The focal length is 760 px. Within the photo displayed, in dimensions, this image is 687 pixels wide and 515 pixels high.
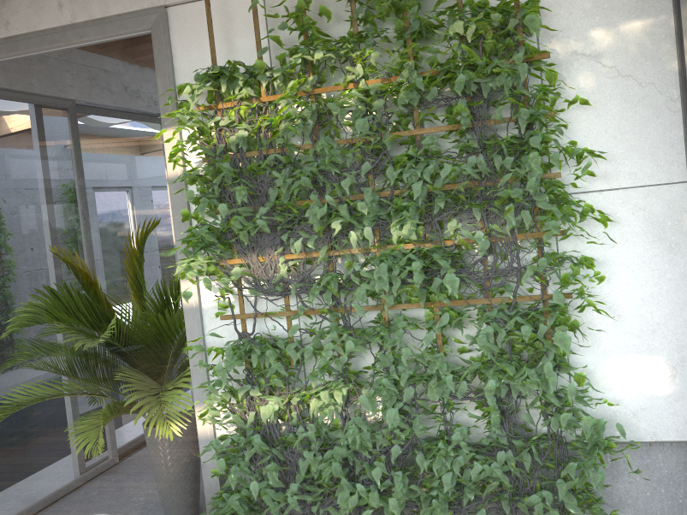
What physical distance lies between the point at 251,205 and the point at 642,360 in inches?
64.8

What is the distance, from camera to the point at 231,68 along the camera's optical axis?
296cm

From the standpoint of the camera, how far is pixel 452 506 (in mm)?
2906

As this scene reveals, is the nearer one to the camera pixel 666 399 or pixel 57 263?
pixel 666 399

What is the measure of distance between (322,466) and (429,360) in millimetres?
585

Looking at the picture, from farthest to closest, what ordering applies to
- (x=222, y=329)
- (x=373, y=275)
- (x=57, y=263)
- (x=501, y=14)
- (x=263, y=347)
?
(x=57, y=263), (x=222, y=329), (x=263, y=347), (x=373, y=275), (x=501, y=14)

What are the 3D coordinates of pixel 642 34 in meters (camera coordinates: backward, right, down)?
(-2.68, 1.06, -0.79)

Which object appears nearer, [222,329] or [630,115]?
[630,115]

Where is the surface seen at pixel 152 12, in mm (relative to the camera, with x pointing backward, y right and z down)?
(-3216, -815, -1047)

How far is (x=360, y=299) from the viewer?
9.31ft

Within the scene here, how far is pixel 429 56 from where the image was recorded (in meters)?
2.91

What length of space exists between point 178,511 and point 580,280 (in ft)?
6.75

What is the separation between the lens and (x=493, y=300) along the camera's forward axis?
2.79 m

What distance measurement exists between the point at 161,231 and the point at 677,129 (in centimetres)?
213

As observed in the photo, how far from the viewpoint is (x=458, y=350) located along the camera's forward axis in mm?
2899

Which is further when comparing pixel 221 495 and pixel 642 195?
pixel 221 495

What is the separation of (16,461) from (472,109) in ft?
8.96

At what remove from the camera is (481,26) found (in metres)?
2.71

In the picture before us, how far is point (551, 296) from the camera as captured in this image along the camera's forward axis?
2713 mm

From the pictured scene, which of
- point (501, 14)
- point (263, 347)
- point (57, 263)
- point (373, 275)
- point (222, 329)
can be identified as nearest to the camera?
point (501, 14)

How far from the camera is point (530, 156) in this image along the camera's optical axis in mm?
2597

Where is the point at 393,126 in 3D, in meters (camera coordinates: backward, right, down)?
(-2.82, 0.19, -0.49)

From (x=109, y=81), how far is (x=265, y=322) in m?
1.30
